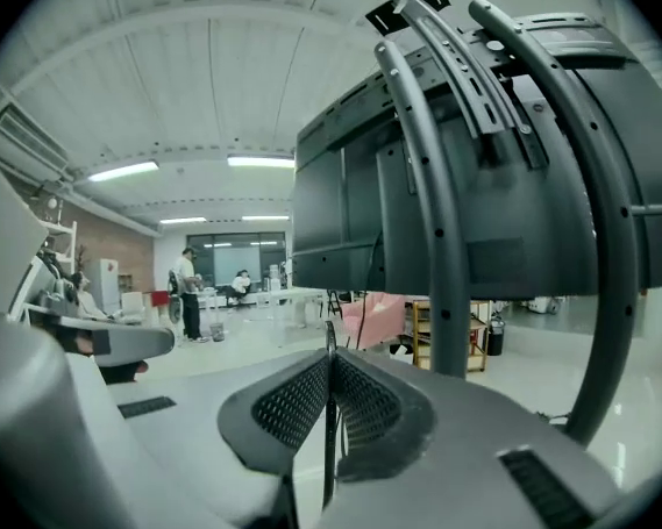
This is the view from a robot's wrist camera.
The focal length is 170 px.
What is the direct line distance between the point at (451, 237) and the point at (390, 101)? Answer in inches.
About 11.4 in
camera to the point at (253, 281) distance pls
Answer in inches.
About 206.0 in
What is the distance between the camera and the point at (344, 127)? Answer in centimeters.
About 33.6 cm
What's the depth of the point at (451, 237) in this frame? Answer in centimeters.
About 17.2 cm
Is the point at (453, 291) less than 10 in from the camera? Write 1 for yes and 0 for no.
1
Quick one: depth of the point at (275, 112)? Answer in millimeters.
About 1644 mm
